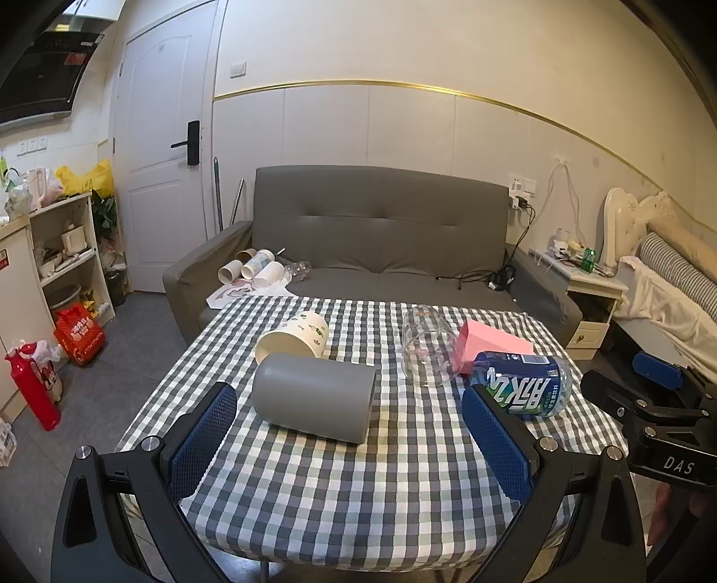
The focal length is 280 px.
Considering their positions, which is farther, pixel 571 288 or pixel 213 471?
pixel 571 288

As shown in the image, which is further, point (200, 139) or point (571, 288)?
point (200, 139)

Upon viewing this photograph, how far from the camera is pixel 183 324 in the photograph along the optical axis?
83.7 centimetres

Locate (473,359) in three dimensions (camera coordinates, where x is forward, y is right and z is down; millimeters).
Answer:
(291, 146, 61)

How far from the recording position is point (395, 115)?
0.997 meters

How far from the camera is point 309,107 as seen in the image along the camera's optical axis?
1.013 m

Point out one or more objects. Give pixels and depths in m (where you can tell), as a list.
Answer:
- checked table (341, 485): 0.192 m
- clear glass (428, 352)
- grey cup (314, 397): 0.210 m
- cream paper cup (294, 341): 0.268 m
- bottle (522, 388): 0.222 m

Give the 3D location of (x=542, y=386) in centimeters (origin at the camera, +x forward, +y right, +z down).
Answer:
(21.7, 19.6, 8.0)

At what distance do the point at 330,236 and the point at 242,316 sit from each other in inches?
31.71

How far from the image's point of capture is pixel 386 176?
1062 millimetres

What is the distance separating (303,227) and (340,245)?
0.182m

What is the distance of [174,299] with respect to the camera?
0.791 m

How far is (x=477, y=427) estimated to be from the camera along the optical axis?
92 mm

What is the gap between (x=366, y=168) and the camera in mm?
1066

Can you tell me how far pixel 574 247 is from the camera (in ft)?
3.478

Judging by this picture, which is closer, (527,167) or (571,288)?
(571,288)

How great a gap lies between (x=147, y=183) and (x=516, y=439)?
1.896 meters

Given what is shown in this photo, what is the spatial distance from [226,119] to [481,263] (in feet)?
4.644
